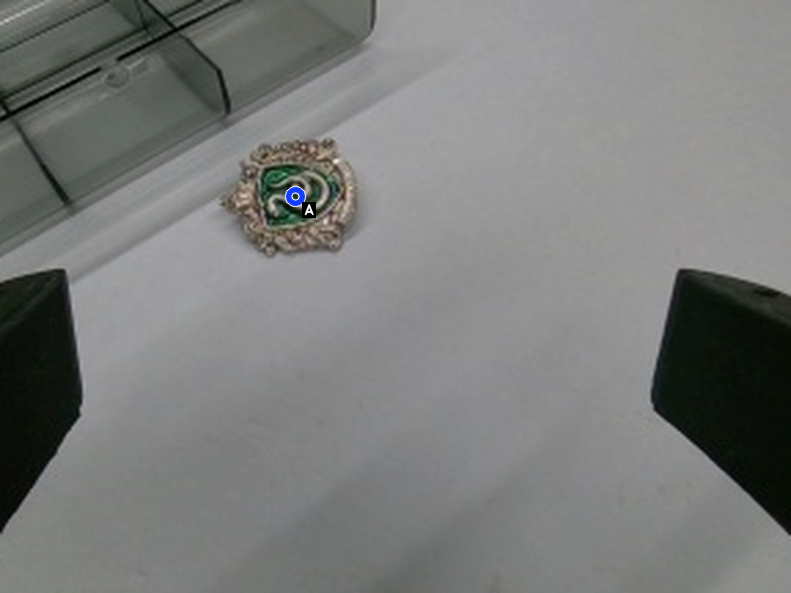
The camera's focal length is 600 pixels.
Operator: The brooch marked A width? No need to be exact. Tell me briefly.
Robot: Something like 4 centimetres.
